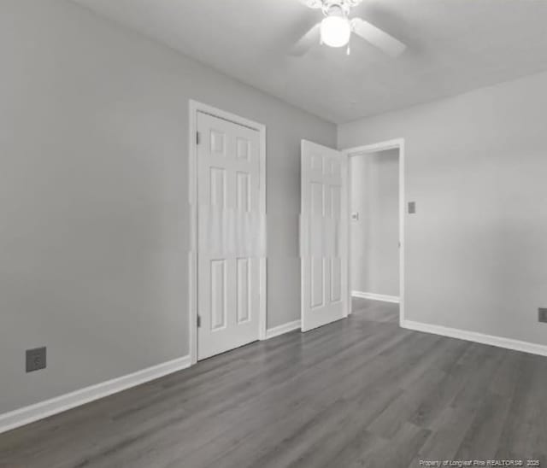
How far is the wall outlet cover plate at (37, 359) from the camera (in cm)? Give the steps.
Edges: (35, 347), (35, 371)
Actual span ≈ 13.5 cm
Span in the image = 371 - 347 = 24 px
Focal length ≈ 340 px
Distance from the camera = focal length * actual span / span in the image = 340 * 13.5 / 24 = 191.2 cm
